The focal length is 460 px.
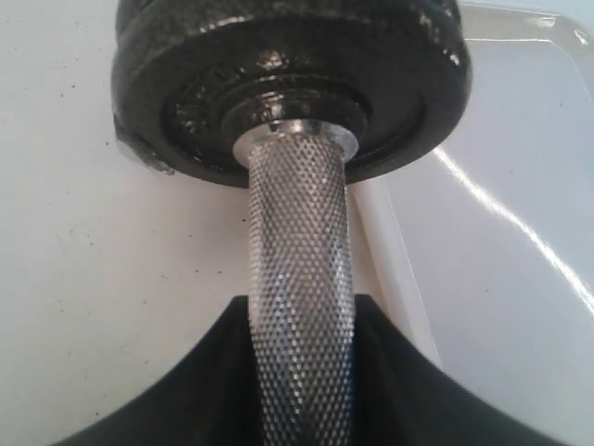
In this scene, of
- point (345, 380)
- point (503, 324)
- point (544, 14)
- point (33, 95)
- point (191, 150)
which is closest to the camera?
point (345, 380)

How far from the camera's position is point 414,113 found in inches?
4.20

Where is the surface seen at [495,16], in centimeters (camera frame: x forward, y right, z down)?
(30.0, 13.0, -12.1)

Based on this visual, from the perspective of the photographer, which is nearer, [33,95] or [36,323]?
[36,323]

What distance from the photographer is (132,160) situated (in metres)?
0.178

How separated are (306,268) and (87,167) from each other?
4.57 inches

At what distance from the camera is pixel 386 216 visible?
20.4cm

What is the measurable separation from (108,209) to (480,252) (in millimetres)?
162

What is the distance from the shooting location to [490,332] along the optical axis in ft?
0.647

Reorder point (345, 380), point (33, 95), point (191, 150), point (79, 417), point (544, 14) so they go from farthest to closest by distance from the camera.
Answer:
1. point (544, 14)
2. point (33, 95)
3. point (79, 417)
4. point (191, 150)
5. point (345, 380)

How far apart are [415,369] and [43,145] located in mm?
154

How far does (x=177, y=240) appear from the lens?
170 mm

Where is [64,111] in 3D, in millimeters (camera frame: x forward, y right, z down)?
(178, -89, -35)

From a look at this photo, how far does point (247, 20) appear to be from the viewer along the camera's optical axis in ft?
0.252

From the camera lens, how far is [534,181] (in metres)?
0.247

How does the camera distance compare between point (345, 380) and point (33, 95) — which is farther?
point (33, 95)

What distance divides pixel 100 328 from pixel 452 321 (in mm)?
136

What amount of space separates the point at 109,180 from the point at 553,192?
0.730 ft

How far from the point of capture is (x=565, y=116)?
282 mm

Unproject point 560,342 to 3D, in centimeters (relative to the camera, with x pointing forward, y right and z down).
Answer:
(20.8, 11.9, 6.3)

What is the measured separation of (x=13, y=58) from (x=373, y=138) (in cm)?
15.0

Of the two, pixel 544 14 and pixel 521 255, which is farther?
pixel 544 14

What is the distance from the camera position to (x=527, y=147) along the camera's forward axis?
25.8cm
